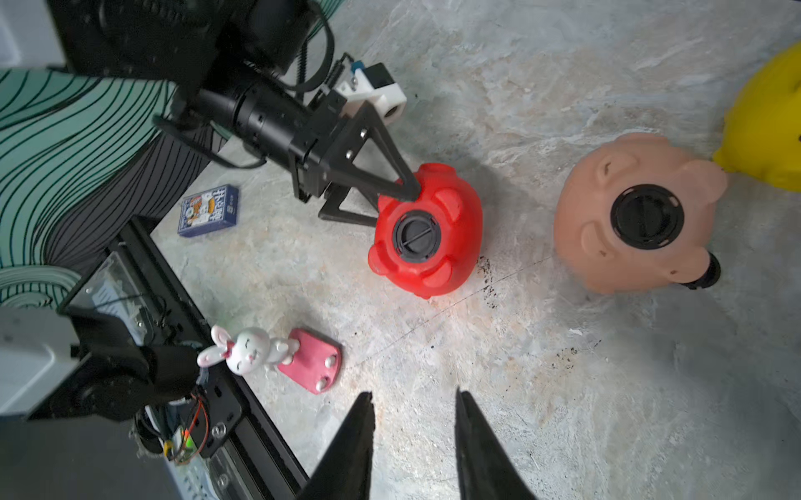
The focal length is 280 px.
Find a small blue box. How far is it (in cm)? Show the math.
Location: (208, 211)
Edge pixels: (179, 219), (237, 203)
Apparent span = √((237 - 179)² + (219 - 203)²) = 60 px
Actual span ≈ 9.9 cm
Depth = focal length × actual span / apparent span = 280 × 9.9 / 60 = 46.2 cm
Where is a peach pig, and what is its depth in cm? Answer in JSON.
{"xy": [607, 267], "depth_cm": 21.0}
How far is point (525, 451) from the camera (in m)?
0.259
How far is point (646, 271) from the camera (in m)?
0.200
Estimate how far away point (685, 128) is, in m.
0.305
